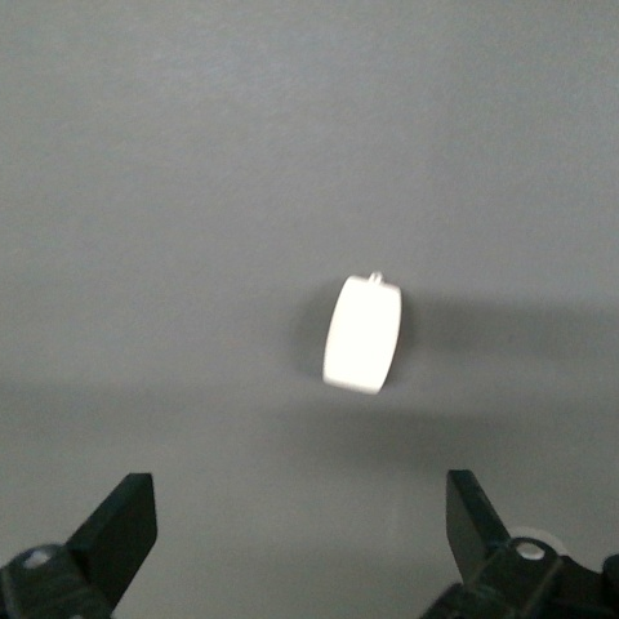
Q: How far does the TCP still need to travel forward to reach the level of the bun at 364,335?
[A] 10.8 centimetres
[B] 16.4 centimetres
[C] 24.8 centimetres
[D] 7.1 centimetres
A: A
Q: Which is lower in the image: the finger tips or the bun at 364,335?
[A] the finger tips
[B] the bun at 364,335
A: A
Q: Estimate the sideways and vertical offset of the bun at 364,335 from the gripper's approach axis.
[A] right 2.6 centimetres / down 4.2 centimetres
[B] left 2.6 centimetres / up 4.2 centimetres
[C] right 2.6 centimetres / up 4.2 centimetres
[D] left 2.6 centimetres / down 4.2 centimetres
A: C
